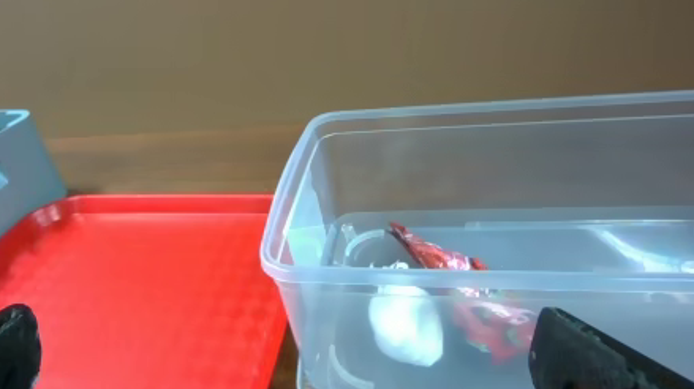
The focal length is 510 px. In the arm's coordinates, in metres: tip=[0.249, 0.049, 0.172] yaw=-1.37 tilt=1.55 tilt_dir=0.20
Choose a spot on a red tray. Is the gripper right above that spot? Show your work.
Red tray: pixel (143, 285)
Where the gripper would land: below the picture
Offset right in the picture ≈ -0.142 m
Offset up in the picture ≈ 0.244 m
Picture right, in the arm's axes = (cos(yaw), sin(yaw)) = (cos(-1.37), sin(-1.37)) = (0.199, -0.980)
Picture up, in the arm's axes = (-sin(yaw), cos(yaw)) = (0.980, 0.199)
Move = offset right × picture right + offset up × picture up = -0.142 × (0.199, -0.980) + 0.244 × (0.980, 0.199) = (0.211, 0.188) m
Goal = tip + move = (0.249, 0.049) + (0.211, 0.188) = (0.460, 0.237) m
Distance to move = √(0.211² + 0.188²) = 0.283 m
Lined up (within 0.02 m)? 0.283 ≥ 0.02, so no
